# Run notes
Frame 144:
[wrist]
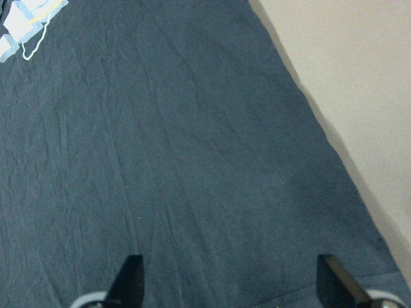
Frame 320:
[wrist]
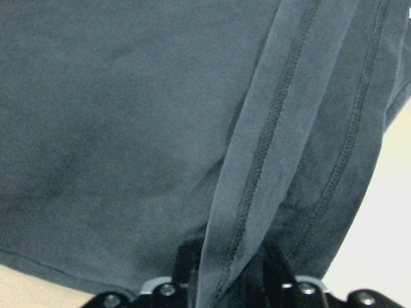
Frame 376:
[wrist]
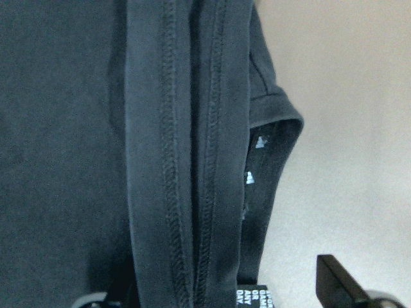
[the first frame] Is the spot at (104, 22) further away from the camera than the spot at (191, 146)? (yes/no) yes
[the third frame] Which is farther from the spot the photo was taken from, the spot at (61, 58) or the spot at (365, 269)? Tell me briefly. the spot at (365, 269)
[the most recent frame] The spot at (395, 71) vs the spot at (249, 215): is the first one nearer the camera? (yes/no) no
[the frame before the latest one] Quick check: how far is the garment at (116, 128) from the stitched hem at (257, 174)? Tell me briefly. My estimate is 0.078 metres.
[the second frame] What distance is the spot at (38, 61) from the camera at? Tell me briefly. Estimated at 0.156 metres.
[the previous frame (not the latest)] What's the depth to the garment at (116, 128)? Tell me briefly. 0.159 metres.
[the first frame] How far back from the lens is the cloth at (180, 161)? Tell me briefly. 0.270 metres from the camera.
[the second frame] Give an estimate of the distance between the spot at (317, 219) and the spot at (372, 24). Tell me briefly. Just about 0.121 metres.
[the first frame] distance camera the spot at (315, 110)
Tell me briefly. The camera is 0.230 metres from the spot at (315, 110).
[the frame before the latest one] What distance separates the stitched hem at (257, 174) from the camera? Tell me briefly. The camera is 0.150 metres from the stitched hem at (257, 174).
